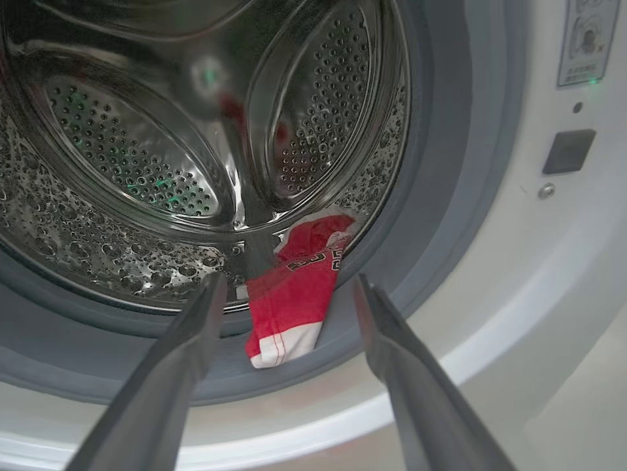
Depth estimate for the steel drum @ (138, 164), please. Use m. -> 0.461 metres
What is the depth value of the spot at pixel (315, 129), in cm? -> 48.2 centimetres
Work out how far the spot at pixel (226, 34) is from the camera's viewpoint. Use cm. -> 37.9 centimetres
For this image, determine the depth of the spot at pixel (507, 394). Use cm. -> 26.7 centimetres
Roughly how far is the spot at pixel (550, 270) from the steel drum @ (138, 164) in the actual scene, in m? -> 0.499 metres
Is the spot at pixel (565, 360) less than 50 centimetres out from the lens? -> yes
